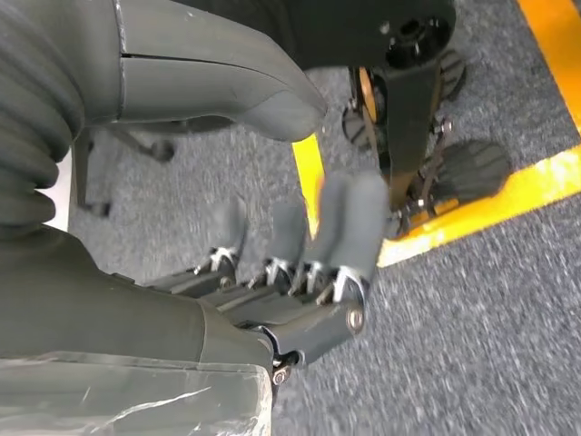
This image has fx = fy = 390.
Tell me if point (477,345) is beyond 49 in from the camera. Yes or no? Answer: No.
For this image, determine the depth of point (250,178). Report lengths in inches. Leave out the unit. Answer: 45.1
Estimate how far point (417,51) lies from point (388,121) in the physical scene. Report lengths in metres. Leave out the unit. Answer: 0.103
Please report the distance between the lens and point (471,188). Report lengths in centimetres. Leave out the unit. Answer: 70.8
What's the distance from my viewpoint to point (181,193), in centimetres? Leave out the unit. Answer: 134.1
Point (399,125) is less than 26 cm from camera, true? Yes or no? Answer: No.
